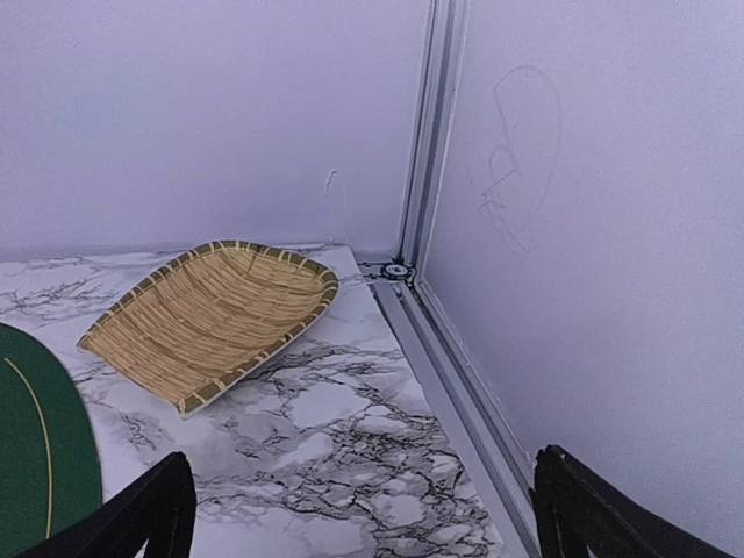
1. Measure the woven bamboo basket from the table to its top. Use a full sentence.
In this pose, the height of the woven bamboo basket is 0.034 m.
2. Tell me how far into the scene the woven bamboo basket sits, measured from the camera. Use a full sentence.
In this image, the depth of the woven bamboo basket is roughly 0.319 m.
